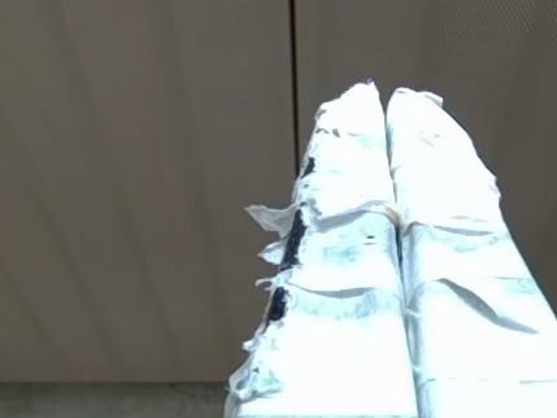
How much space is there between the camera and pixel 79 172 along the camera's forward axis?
455 millimetres

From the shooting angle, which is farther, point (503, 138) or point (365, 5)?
point (503, 138)

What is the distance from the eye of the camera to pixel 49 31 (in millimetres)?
362

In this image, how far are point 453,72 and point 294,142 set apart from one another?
0.092 meters

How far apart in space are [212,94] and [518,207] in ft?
0.642

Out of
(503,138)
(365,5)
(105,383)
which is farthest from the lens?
(105,383)

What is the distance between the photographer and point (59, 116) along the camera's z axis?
0.413 meters

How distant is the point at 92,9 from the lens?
0.350 metres

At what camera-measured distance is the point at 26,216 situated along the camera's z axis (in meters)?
0.498

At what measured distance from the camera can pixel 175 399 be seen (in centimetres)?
78.6

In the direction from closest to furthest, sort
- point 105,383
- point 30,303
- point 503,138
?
point 503,138
point 30,303
point 105,383

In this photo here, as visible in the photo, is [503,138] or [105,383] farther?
[105,383]

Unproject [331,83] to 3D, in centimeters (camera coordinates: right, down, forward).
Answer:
(2.5, -5.8, 38.8)

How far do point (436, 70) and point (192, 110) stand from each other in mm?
118

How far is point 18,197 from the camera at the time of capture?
0.481 m

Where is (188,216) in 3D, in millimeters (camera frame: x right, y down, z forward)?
(-51, 4, 493)

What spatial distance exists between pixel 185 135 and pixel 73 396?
445 mm

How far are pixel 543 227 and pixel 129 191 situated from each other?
24.4 centimetres

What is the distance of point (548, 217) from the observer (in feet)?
1.604

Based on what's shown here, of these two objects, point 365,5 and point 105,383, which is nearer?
point 365,5

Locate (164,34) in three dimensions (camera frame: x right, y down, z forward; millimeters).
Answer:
(-48, -75, 361)

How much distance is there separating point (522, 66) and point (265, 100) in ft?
0.391

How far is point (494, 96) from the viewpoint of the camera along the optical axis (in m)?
0.394
